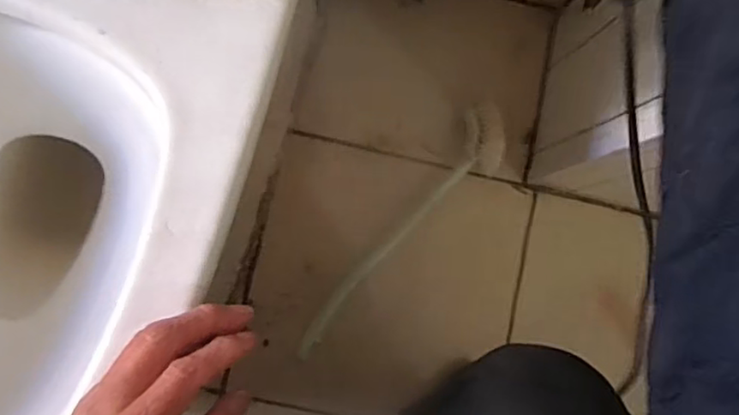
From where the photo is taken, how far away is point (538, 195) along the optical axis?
2.566 ft

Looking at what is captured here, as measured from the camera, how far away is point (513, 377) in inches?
14.56

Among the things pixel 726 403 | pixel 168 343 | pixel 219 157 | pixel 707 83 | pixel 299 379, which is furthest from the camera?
pixel 299 379

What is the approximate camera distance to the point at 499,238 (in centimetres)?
78.1

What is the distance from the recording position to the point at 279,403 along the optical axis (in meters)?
0.736

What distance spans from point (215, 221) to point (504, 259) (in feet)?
1.629

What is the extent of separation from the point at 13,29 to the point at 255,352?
0.448m

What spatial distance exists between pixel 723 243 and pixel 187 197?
27.7 centimetres

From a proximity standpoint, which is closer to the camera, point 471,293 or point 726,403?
point 726,403

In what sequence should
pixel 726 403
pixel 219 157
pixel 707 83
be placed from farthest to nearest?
pixel 219 157, pixel 707 83, pixel 726 403

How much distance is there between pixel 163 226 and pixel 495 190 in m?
0.507

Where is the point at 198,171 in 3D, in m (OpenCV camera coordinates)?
(-0.102, -0.022, 0.364)

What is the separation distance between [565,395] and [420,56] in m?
0.545

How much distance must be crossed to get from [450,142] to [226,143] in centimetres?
46.5

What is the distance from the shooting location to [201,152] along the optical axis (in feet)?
1.196

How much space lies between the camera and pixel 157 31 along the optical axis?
0.373m

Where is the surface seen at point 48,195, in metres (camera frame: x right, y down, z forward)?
(-0.291, -0.011, 0.556)

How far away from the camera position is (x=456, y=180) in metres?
0.773

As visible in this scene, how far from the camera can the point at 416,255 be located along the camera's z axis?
2.541ft

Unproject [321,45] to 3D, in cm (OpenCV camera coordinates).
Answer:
(-6.2, -20.6, 78.0)

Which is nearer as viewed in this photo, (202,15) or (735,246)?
(735,246)

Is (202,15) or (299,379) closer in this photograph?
(202,15)

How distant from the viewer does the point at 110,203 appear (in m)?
0.521
